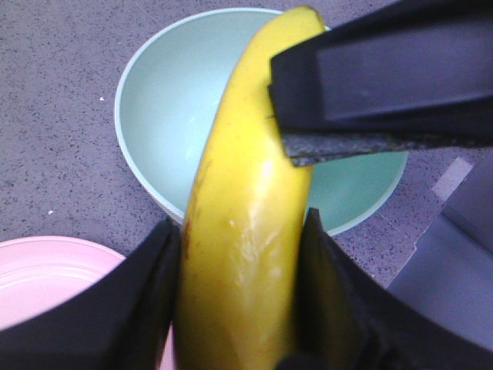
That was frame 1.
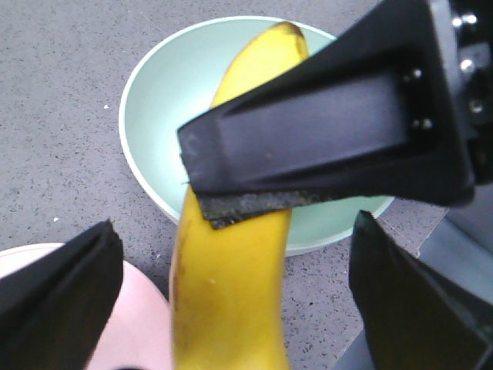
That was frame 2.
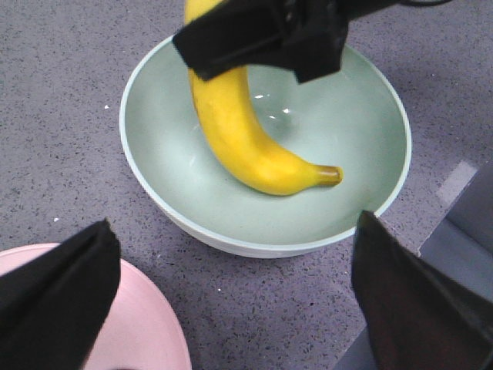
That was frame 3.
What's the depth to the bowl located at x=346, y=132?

The bowl located at x=346, y=132 has a depth from the camera of 0.31 metres.

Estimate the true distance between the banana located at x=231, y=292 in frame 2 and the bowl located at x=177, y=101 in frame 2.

A string stretched from the banana located at x=231, y=292 in frame 2 to the bowl located at x=177, y=101 in frame 2 would measure 0.23 metres.

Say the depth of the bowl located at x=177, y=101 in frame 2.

The image puts the bowl located at x=177, y=101 in frame 2 at a depth of 0.31 metres.

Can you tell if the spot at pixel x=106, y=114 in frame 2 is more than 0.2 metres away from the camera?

Yep.

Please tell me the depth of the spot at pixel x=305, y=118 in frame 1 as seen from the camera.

The distance between the lens and the spot at pixel x=305, y=118 in frame 1 is 0.10 metres.

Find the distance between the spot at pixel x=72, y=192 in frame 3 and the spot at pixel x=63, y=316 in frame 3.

As the crow flies, the spot at pixel x=72, y=192 in frame 3 to the spot at pixel x=63, y=316 in frame 3 is 0.26 metres.

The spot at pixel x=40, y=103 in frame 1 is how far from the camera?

The camera sees the spot at pixel x=40, y=103 in frame 1 at a depth of 0.35 metres.

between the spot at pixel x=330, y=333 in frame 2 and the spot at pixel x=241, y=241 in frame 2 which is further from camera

Between the spot at pixel x=241, y=241 in frame 2 and the spot at pixel x=330, y=333 in frame 2, the one that lies farther from the camera is the spot at pixel x=330, y=333 in frame 2.

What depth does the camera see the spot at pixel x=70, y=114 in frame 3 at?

The distance from the camera to the spot at pixel x=70, y=114 in frame 3 is 0.36 metres.

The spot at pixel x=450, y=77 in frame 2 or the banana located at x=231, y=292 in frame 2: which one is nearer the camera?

Checking the spot at pixel x=450, y=77 in frame 2 against the banana located at x=231, y=292 in frame 2, the one with less depth is the spot at pixel x=450, y=77 in frame 2.

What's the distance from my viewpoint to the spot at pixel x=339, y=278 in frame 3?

The camera depth at the spot at pixel x=339, y=278 in frame 3 is 0.30 metres.

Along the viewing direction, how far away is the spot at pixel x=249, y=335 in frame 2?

The z-distance from the camera to the spot at pixel x=249, y=335 in frame 2 is 0.12 metres.

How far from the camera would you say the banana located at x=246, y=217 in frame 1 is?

The banana located at x=246, y=217 in frame 1 is at a depth of 0.11 metres.

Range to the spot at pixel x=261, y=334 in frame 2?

The range from the camera to the spot at pixel x=261, y=334 in frame 2 is 0.12 metres.

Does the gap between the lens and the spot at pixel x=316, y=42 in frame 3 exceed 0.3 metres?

Nope.

